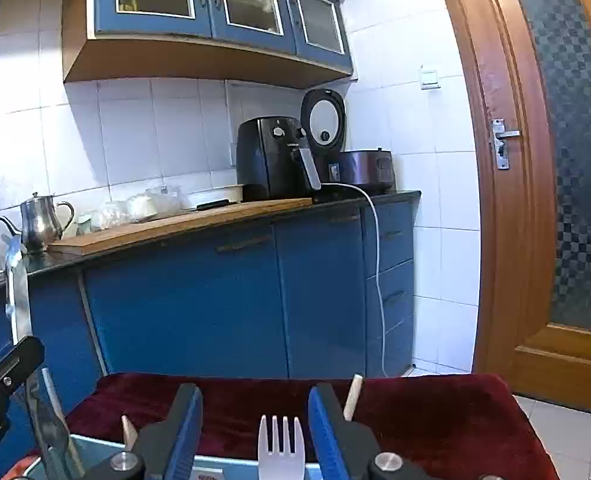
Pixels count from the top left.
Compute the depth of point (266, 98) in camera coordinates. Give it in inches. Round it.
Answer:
59
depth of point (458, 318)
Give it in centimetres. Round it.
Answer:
136
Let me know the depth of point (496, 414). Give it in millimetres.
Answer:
324
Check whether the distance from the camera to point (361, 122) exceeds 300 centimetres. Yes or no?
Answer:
No.
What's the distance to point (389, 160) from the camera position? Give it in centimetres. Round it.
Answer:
135
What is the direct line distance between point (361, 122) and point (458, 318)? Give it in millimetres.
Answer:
909
